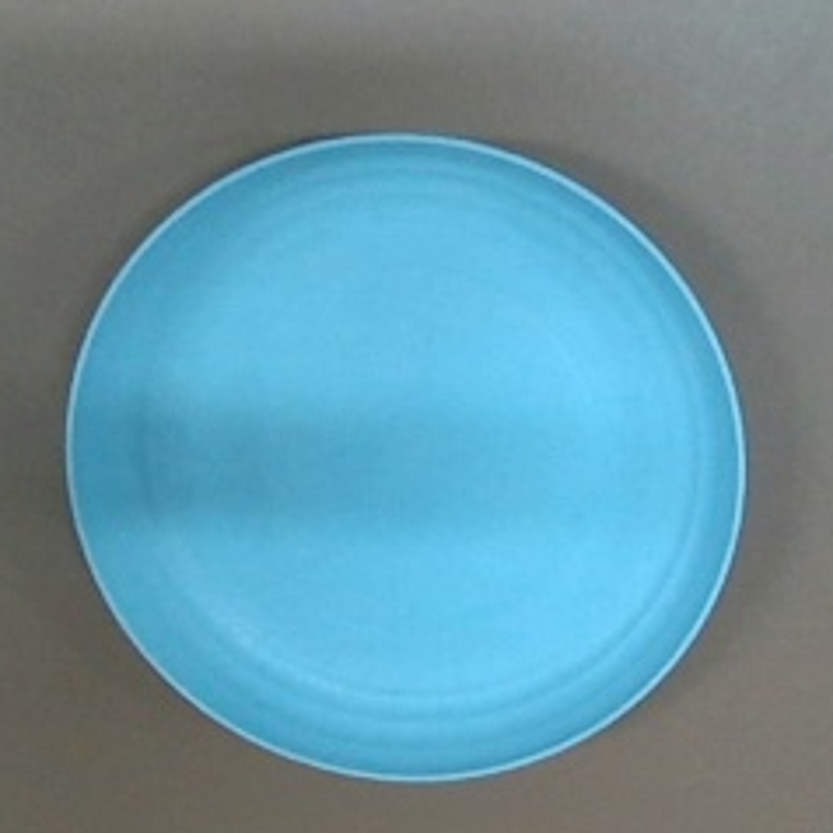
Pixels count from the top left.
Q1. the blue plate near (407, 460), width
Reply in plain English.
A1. Looks like 0.207 m.

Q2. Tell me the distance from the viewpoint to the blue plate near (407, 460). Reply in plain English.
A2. The camera is 0.421 m from the blue plate near (407, 460).

